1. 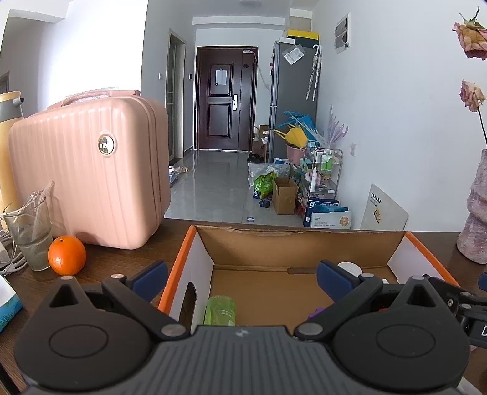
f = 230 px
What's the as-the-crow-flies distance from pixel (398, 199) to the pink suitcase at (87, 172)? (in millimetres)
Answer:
1244 mm
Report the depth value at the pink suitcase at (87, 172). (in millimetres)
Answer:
274 mm
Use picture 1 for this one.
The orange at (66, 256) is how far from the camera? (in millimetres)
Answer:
252 mm
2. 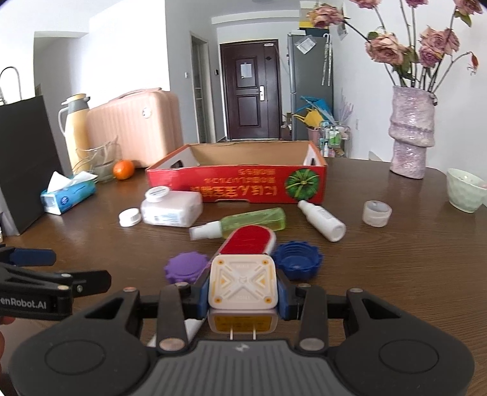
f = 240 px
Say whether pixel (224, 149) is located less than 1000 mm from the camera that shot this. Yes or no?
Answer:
yes
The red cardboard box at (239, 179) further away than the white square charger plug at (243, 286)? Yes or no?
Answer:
yes
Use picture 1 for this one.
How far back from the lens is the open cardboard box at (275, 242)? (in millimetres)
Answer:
309 mm
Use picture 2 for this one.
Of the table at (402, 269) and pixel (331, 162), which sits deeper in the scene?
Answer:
pixel (331, 162)
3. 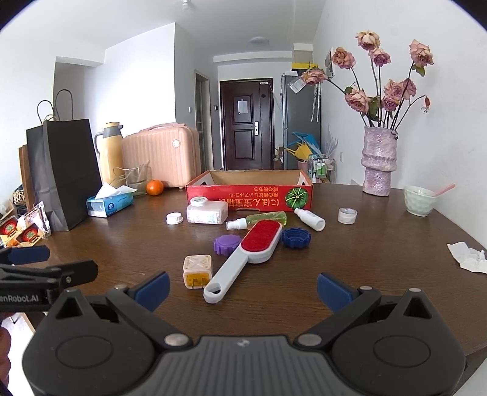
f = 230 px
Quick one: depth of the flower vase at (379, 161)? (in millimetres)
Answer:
651 mm
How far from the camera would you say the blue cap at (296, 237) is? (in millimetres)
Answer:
413 mm
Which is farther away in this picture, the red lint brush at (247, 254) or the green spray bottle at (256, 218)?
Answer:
the green spray bottle
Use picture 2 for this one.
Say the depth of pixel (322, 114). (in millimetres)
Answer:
2439 mm
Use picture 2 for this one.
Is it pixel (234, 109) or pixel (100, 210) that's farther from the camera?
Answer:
pixel (234, 109)
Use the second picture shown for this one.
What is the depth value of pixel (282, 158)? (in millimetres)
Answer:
607 mm
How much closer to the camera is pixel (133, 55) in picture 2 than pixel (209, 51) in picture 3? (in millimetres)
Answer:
1162 mm
